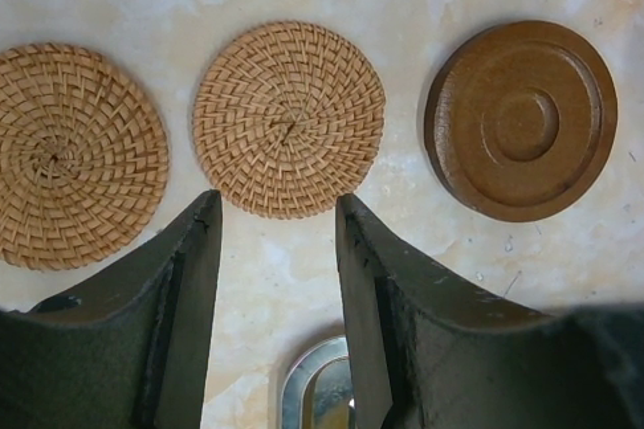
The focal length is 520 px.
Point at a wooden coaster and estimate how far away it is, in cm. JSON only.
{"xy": [521, 110], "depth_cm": 28.0}
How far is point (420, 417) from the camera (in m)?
0.06
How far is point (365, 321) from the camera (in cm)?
9.3
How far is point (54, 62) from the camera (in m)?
0.24
